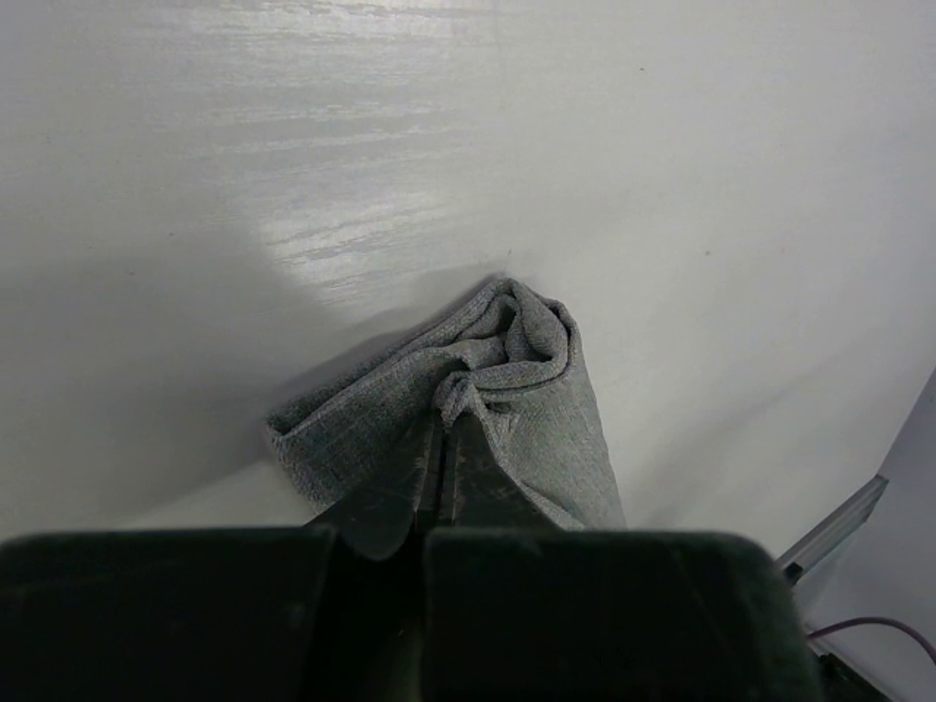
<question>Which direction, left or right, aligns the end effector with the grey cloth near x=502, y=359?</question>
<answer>right</answer>
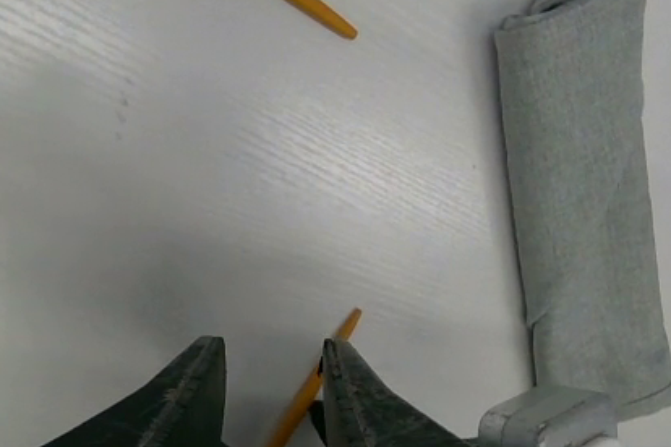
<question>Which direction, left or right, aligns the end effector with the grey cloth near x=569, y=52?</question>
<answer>right</answer>
